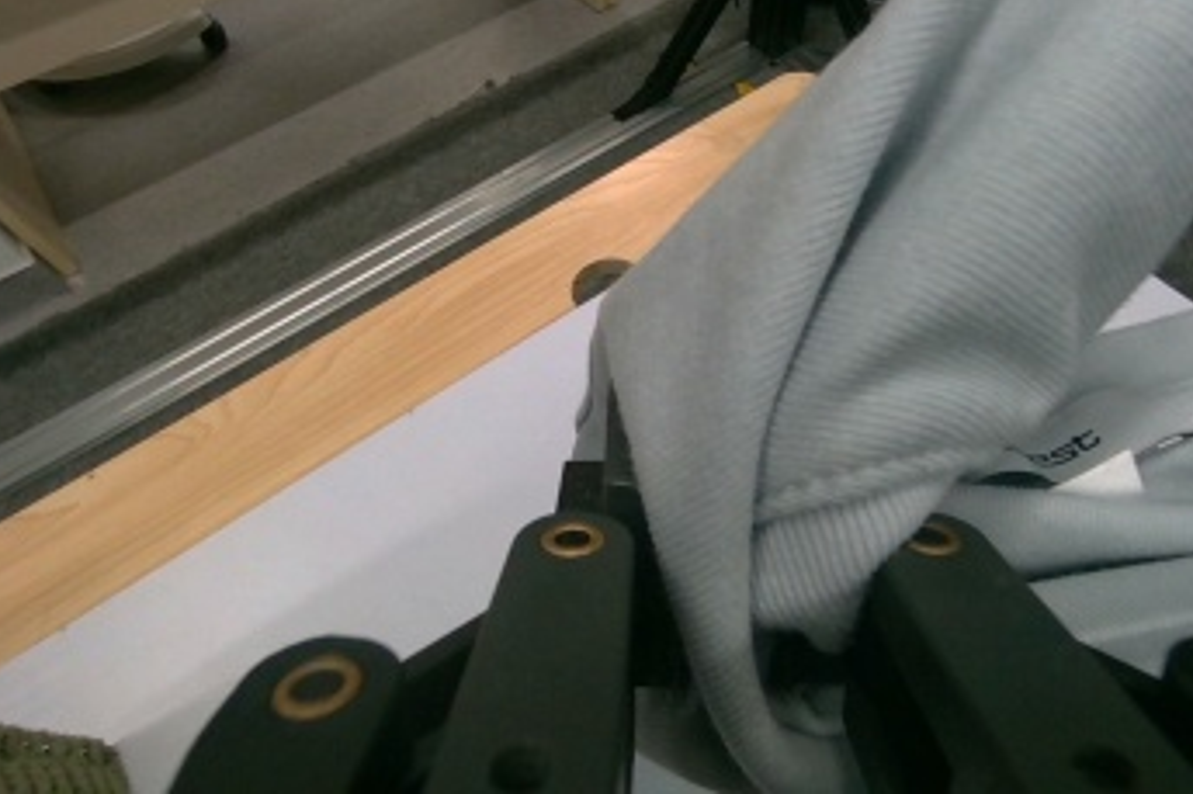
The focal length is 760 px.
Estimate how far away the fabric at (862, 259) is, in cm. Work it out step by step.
True span ≈ 3.9 cm
Opposite edges: (727, 177), (1070, 387)
Span in the image = √((1070 − 727)² + (387 − 177)²) = 402 px
Distance = focal length × true span ÷ span in the image = 760 × 3.9 ÷ 402 = 7.4 cm
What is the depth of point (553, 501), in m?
0.395
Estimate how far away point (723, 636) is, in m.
0.075
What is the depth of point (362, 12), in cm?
165.5
